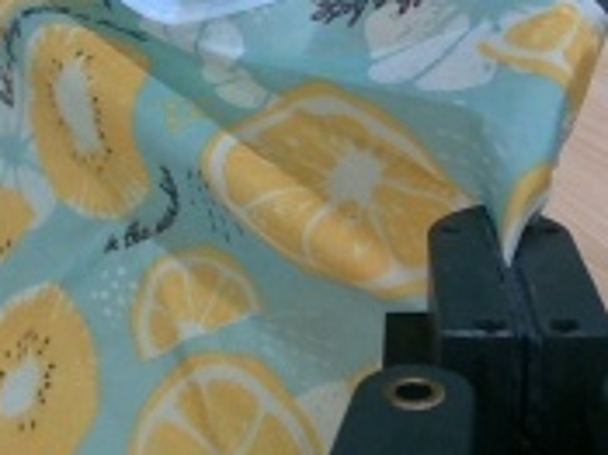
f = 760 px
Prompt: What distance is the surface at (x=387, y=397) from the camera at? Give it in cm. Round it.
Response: Roughly 7 cm.

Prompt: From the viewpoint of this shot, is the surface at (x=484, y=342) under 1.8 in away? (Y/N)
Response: N.

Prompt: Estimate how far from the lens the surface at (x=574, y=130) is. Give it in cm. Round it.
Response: Roughly 40 cm.

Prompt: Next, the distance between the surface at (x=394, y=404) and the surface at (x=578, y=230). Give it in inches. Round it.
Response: Roughly 12 in.

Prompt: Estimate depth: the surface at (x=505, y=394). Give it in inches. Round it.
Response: Roughly 3 in.

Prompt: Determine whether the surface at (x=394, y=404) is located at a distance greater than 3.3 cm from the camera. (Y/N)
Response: Y.

